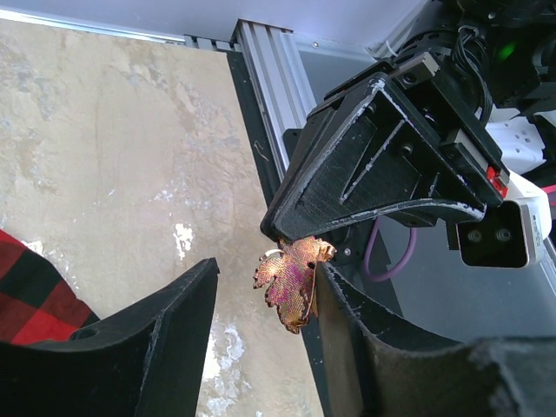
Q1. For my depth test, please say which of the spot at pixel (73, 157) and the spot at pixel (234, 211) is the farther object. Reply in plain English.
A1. The more distant is the spot at pixel (234, 211).

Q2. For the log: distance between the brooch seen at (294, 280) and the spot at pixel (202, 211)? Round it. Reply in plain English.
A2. I'd say 26cm.

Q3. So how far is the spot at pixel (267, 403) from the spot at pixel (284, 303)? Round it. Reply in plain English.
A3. approx 25cm

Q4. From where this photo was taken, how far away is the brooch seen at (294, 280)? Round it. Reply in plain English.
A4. Looks like 15cm.

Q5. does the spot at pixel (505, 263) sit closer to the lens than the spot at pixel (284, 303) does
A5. no

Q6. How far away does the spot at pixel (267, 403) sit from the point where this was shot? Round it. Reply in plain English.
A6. The camera is 34cm from the spot at pixel (267, 403).

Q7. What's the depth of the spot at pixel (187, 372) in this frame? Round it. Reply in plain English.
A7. Estimated at 10cm.

